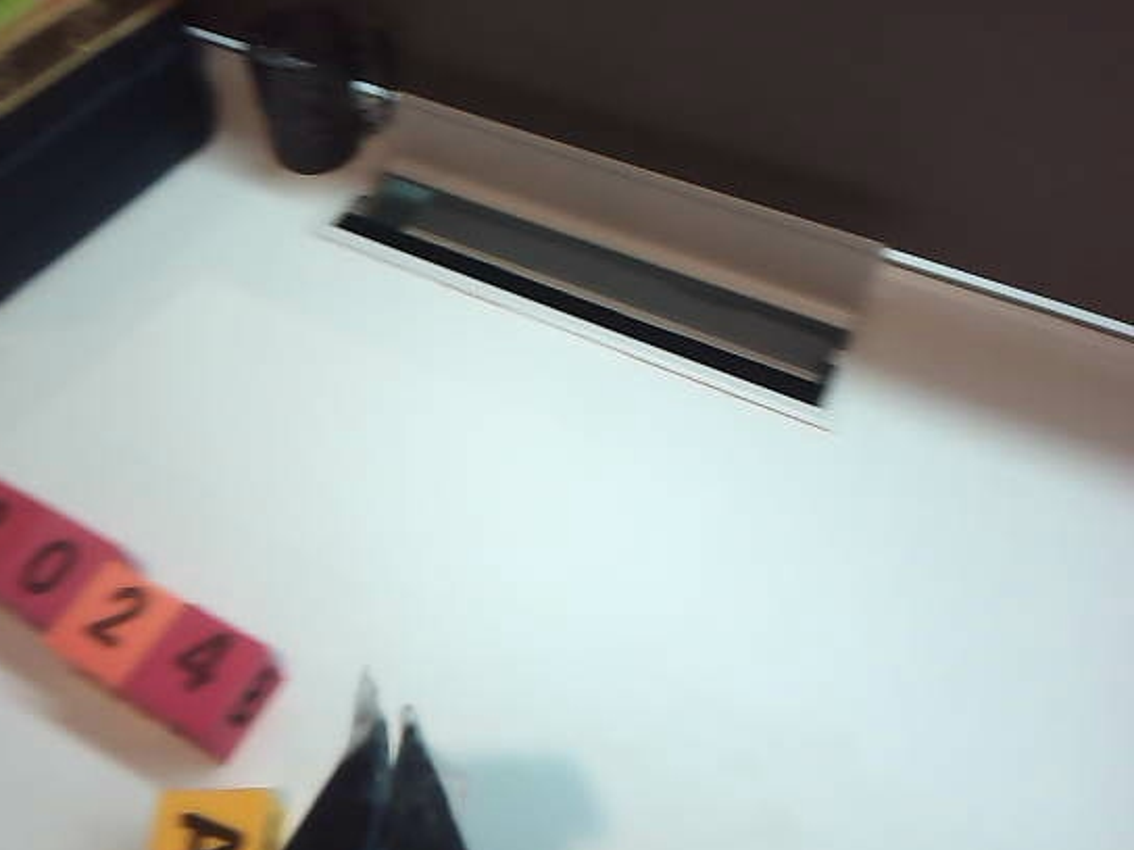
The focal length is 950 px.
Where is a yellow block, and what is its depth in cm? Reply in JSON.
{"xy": [209, 834], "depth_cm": 41.7}
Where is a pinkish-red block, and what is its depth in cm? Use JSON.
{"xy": [205, 678], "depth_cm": 45.9}
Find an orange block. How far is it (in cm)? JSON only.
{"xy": [121, 611], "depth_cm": 48.0}
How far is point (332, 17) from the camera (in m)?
0.70
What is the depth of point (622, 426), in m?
0.60
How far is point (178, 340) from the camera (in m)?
0.65
